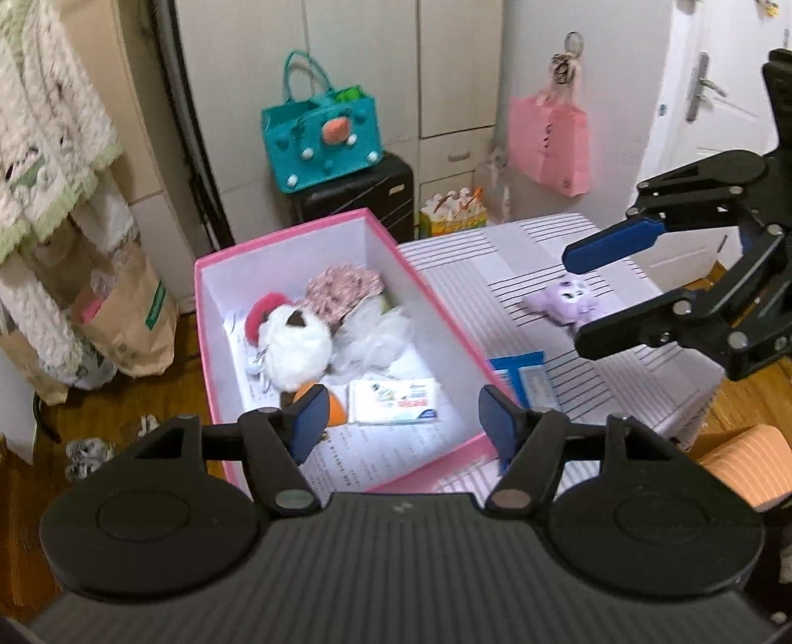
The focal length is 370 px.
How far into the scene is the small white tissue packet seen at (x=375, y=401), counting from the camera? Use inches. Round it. Looks like 13 inches.
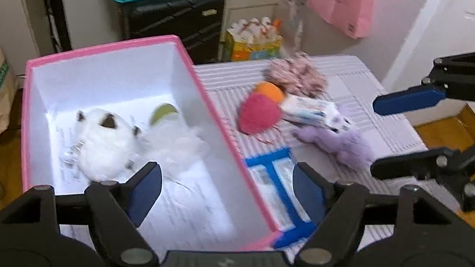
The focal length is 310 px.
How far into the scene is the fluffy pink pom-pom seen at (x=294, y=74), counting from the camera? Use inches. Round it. Looks like 19 inches.
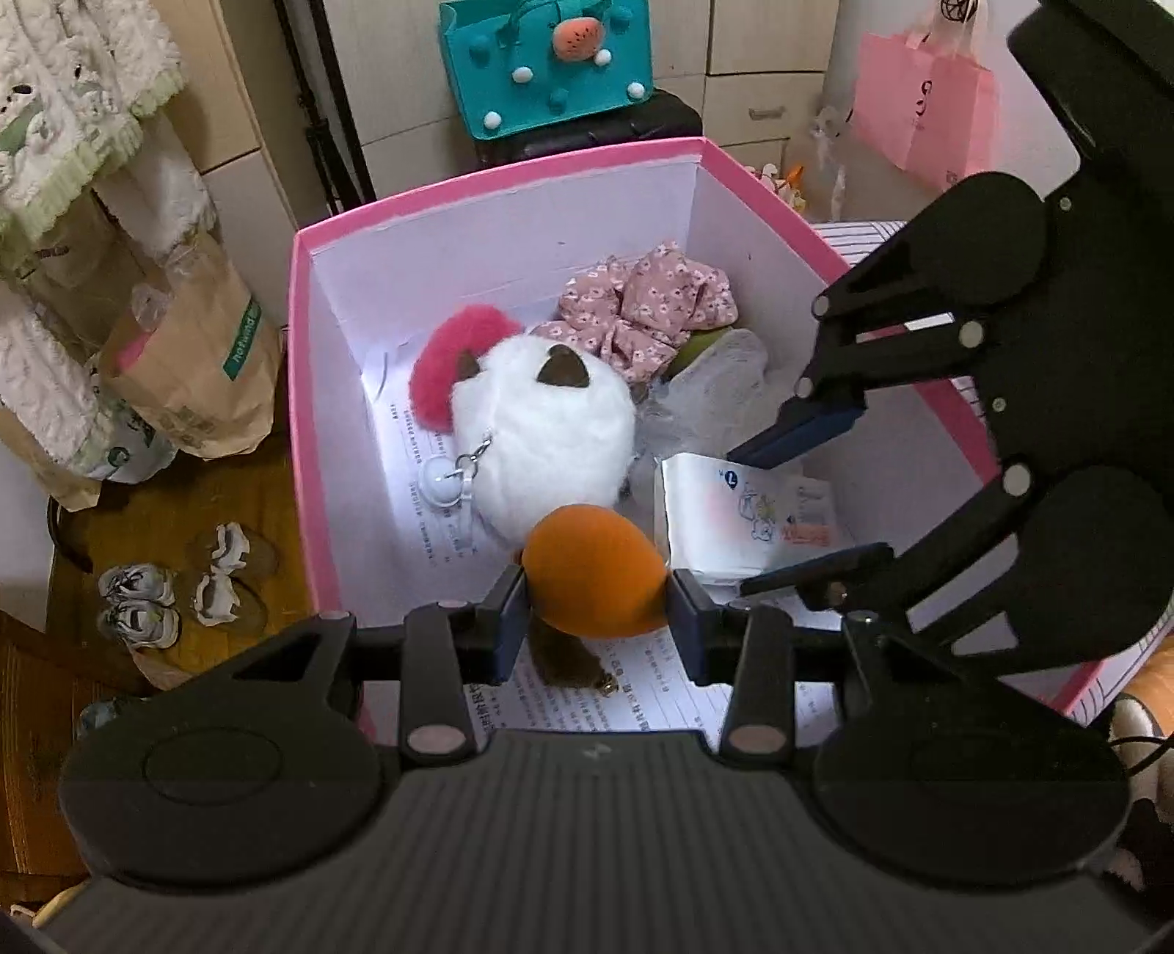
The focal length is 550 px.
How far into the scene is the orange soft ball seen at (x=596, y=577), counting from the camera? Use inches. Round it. Looks like 6 inches.
